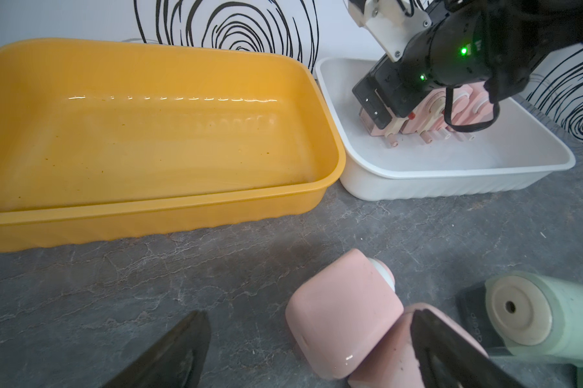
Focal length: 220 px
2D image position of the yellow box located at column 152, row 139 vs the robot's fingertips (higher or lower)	higher
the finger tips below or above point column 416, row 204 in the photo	below
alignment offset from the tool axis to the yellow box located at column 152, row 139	8.1 inches left and 0.8 inches up
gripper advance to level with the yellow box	8.8 inches
